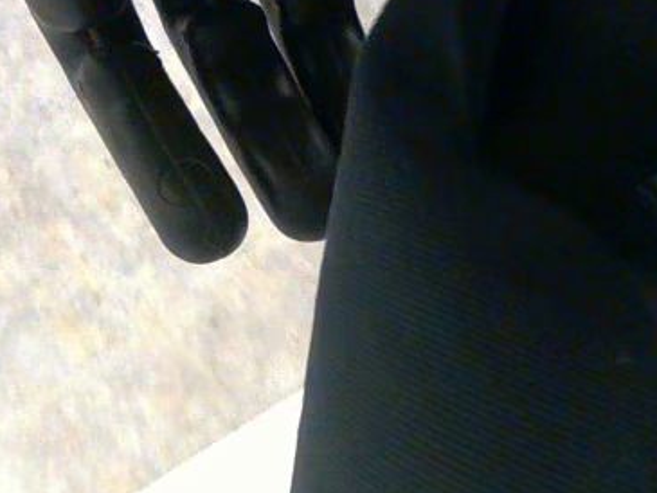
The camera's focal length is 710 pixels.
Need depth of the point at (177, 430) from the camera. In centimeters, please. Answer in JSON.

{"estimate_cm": 63.4}

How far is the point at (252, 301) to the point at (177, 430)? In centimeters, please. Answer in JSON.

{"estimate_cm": 13.3}

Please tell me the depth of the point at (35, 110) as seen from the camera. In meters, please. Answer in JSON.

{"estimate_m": 0.566}

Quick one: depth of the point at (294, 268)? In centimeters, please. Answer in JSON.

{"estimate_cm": 63.3}

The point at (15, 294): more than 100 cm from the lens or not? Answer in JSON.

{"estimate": false}

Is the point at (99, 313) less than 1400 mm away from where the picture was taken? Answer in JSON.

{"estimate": true}

